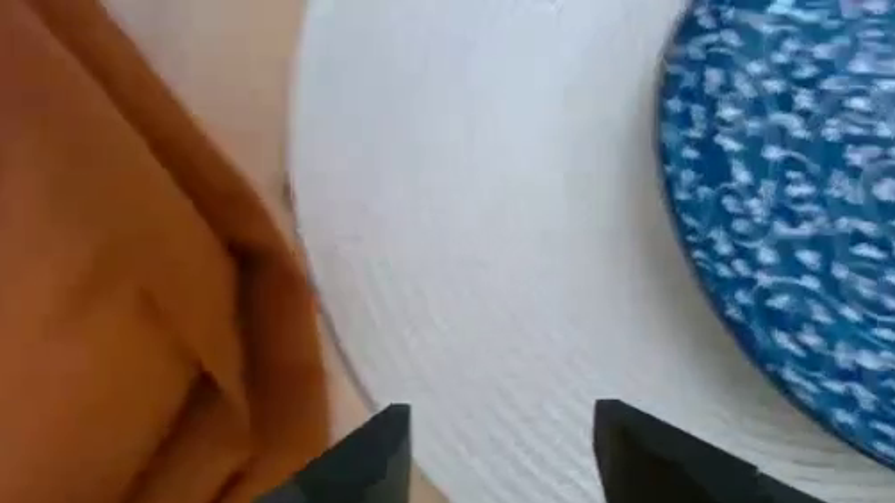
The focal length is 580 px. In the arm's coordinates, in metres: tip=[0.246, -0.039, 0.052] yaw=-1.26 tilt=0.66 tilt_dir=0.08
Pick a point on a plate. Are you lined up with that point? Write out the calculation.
Plate: pixel (838, 104)
Going straight down, the gripper lands at: (452, 452)
Error right in the image ≈ 0.145 m
Error up in the image ≈ 0.128 m
Image right, in the arm's axes = (cos(yaw), sin(yaw)) = (cos(-1.26), sin(-1.26)) = (0.306, -0.952)
Image up, in the arm's axes = (-sin(yaw), cos(yaw)) = (0.952, 0.306)
Move = error right × image right + error up × image up = 0.145 × (0.306, -0.952) + 0.128 × (0.952, 0.306) = (0.166, -0.099) m
Target = tip + move = (0.246, -0.039) + (0.166, -0.099) = (0.412, -0.138) m
Length of the move = √(0.166² + (-0.099)²) = 0.193 m
Lined up (within 0.02 m)? 0.193 ≥ 0.02, so no
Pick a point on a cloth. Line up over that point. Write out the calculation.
Cloth: pixel (102, 382)
Going straight down, the gripper lands at: (452, 452)
Error right in the image ≈ -0.096 m
Error up in the image ≈ 0.017 m
Image right, in the arm's axes = (cos(yaw), sin(yaw)) = (cos(-1.26), sin(-1.26)) = (0.306, -0.952)
Image up, in the arm's axes = (-sin(yaw), cos(yaw)) = (0.952, 0.306)
Move = error right × image right + error up × image up = -0.096 × (0.306, -0.952) + 0.017 × (0.952, 0.306) = (-0.013, 0.097) m
Target = tip + move = (0.246, -0.039) + (-0.013, 0.097) = (0.233, 0.058) m
Length of the move = √((-0.013)² + 0.097²) = 0.098 m
Lined up to begin with (within 0.02 m)? 0.098 ≥ 0.02, so no
